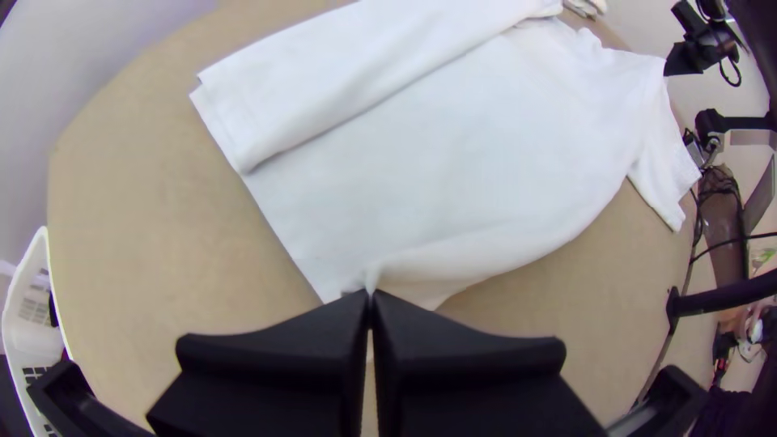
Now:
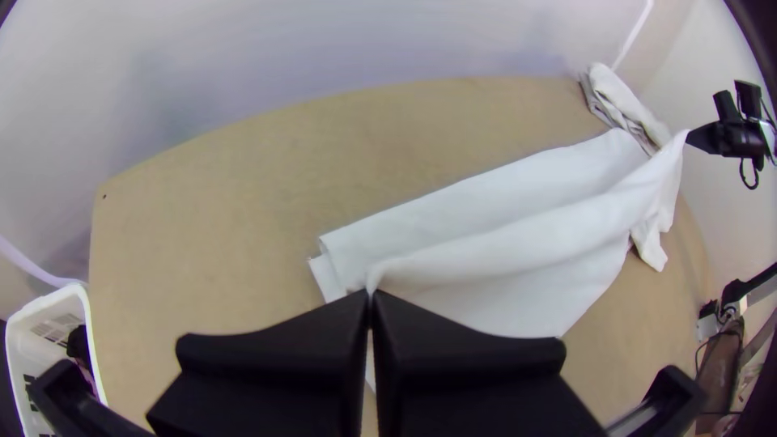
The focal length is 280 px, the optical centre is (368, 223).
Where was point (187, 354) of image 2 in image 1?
on the gripper
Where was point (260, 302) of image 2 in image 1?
[156, 144]
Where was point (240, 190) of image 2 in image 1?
[148, 83]
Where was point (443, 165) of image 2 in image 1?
[310, 12]
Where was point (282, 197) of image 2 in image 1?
[177, 73]
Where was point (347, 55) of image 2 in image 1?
out of view
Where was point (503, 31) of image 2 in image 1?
out of view
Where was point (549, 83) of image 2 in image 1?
out of view
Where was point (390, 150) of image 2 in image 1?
[263, 17]
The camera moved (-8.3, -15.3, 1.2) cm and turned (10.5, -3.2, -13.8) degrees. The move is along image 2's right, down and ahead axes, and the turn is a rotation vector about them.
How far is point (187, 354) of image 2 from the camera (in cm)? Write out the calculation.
Match in image 1: it moves with the camera, so can't triangulate
Estimated depth ≈ 3.9 cm
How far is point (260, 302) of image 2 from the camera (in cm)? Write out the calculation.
Match in image 1: (156, 144)
Lens distortion: too large to triangulate
Estimated depth ≈ 22.4 cm
